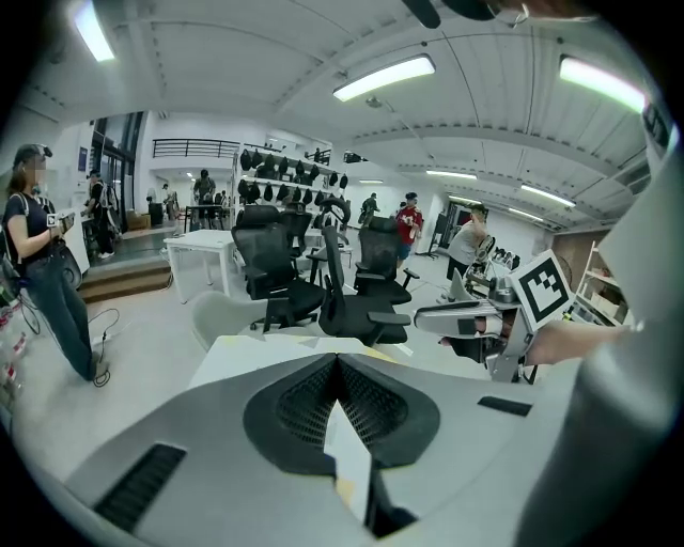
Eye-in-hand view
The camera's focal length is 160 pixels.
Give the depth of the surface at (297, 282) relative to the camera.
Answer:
Around 1.49 meters.
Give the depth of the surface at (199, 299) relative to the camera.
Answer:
Around 0.50 meters.
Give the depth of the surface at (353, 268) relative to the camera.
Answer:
Around 3.37 meters.
